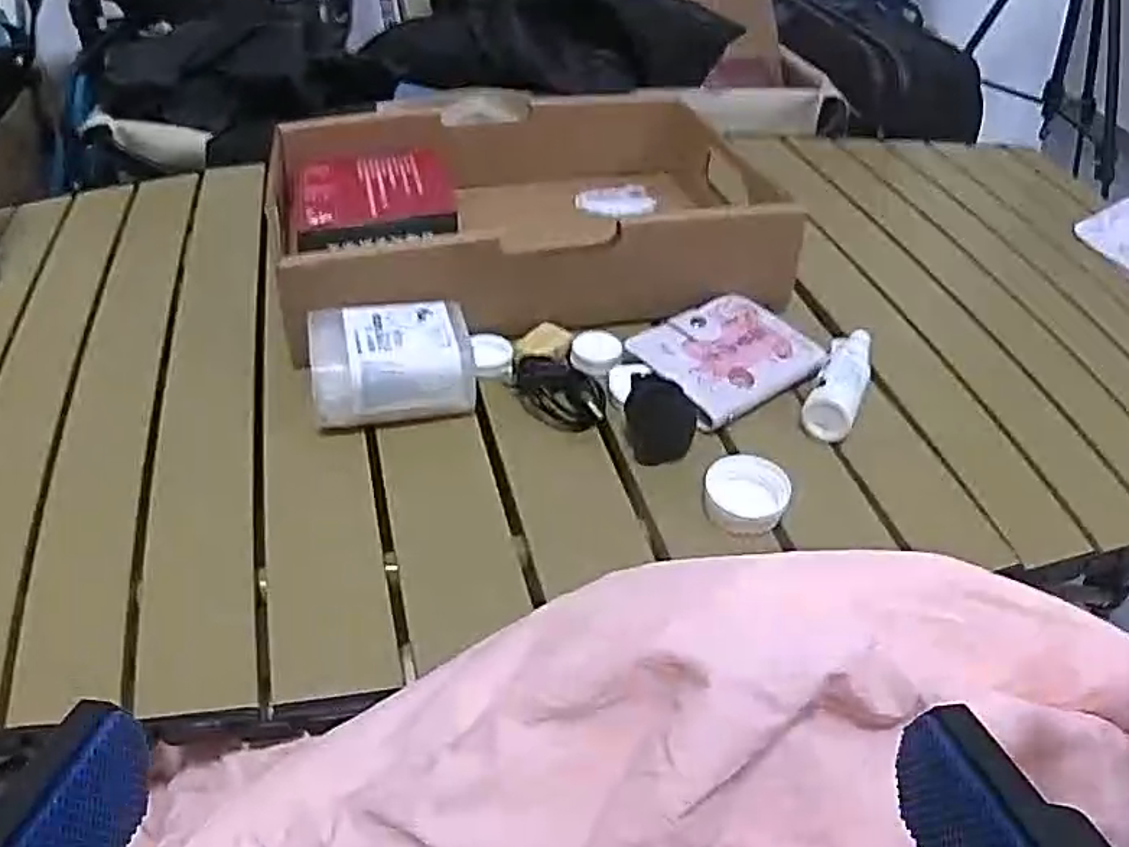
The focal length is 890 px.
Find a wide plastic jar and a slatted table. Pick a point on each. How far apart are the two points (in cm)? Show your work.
Wide plastic jar: pixel (390, 365), depth ≈ 42.7 cm
Slatted table: pixel (64, 458), depth ≈ 43.1 cm
Difference in the image plane ≈ 18.5 cm
Depth difference = 43.1 − 42.7 = 0.4 cm
Straight-line distance = √(difference in the image plane² + depth difference²) = √(18.5² + 0.4²) = 18.5 cm
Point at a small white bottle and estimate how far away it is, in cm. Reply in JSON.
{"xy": [835, 388], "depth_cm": 44.3}
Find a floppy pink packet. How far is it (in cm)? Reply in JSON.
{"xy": [726, 358], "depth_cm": 47.6}
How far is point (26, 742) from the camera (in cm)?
31.2
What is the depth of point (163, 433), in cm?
44.7
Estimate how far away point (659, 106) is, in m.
0.649
